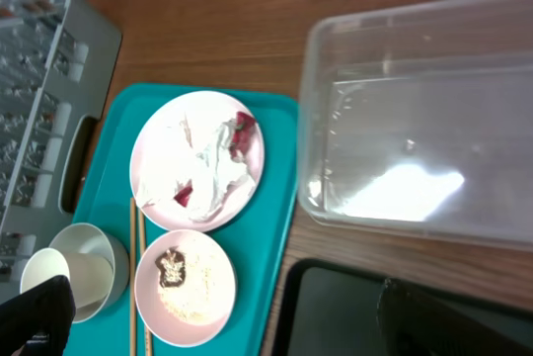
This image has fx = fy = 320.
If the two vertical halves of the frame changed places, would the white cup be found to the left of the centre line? no
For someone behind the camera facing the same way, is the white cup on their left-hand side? yes
